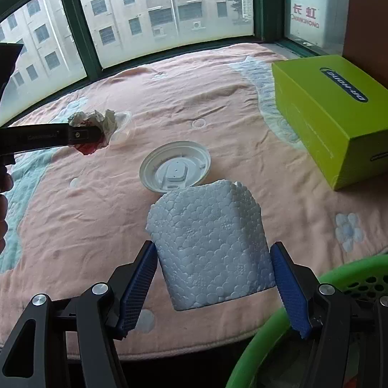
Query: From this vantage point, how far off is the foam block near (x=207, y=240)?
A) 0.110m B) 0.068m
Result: A
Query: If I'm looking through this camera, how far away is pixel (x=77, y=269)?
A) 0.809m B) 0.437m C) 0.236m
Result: C
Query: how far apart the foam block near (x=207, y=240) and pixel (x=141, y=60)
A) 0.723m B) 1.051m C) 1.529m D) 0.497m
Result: A
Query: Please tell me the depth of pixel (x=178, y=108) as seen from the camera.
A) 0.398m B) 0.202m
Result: A
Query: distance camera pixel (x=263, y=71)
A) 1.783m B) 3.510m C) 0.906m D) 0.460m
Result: D
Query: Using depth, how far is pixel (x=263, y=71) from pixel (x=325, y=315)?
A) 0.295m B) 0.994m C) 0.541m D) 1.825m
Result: C
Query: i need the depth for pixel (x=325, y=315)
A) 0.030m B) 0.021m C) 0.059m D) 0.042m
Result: C
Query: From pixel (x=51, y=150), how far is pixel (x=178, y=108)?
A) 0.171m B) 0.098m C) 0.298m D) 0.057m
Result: C
